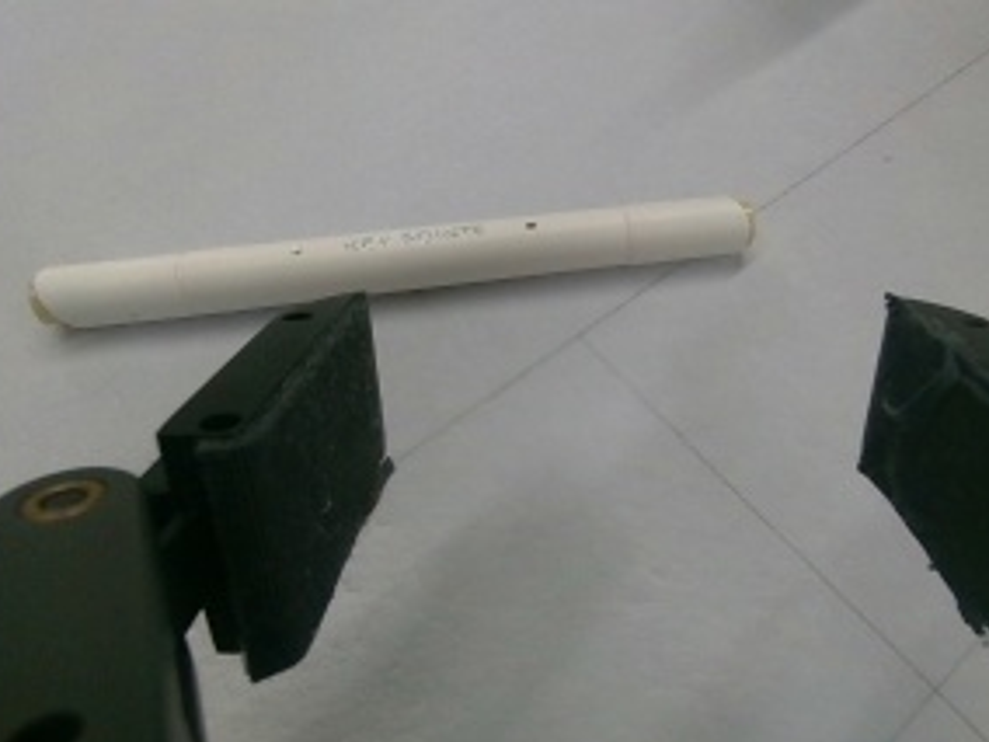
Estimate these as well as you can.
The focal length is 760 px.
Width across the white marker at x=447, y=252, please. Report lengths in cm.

1.3 cm

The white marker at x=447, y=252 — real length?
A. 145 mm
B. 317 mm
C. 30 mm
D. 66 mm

A. 145 mm

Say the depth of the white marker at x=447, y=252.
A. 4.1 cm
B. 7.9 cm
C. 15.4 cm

C. 15.4 cm

